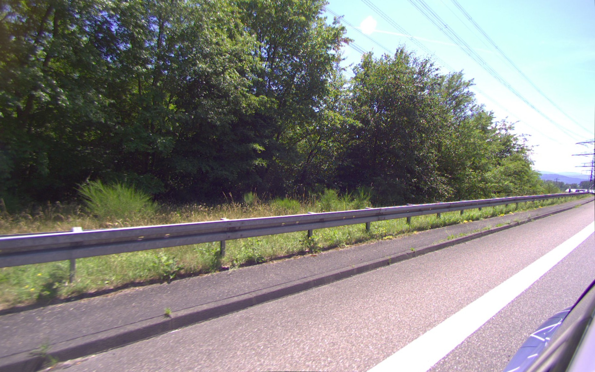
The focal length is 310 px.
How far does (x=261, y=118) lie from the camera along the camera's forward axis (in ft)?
44.8

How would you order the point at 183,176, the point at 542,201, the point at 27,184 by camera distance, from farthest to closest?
1. the point at 542,201
2. the point at 183,176
3. the point at 27,184

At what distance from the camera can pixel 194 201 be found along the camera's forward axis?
11582mm

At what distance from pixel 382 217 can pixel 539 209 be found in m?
14.4

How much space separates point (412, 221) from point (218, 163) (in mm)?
7759

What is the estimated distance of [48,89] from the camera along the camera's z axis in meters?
7.74

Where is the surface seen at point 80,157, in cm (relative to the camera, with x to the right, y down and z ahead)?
(-709, -79, 1026)

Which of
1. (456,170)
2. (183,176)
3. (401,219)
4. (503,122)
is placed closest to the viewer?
(401,219)

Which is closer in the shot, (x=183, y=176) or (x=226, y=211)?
(x=226, y=211)

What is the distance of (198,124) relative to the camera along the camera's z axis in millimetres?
11880

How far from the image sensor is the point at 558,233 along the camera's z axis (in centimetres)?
919

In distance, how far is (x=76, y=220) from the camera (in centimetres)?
781

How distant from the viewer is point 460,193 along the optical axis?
20741mm

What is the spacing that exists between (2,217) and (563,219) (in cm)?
1944

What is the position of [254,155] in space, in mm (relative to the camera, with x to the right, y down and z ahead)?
(-1660, -1120, 13171)

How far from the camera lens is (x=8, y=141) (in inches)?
312

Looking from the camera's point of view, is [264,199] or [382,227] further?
[264,199]

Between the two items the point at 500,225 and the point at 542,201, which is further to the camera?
the point at 542,201

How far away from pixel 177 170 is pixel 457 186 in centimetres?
1843

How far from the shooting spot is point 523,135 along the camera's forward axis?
36043 millimetres

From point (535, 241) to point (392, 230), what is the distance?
3.80 metres

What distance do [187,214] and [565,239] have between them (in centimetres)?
1030

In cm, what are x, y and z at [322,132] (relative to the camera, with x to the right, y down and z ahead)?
(170, -286, 1833)
